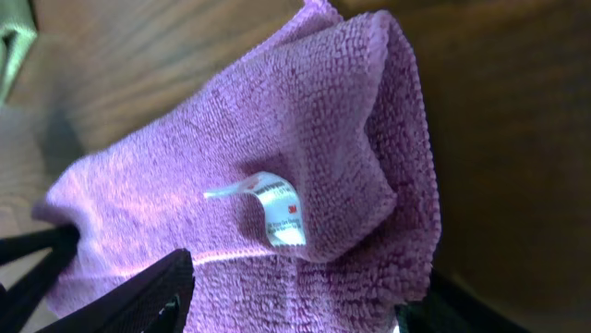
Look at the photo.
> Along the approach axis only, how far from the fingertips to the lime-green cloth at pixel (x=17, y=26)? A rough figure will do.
Roughly 8 inches.
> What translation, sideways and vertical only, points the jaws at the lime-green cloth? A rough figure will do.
Left 9 inches, then up 3 inches.
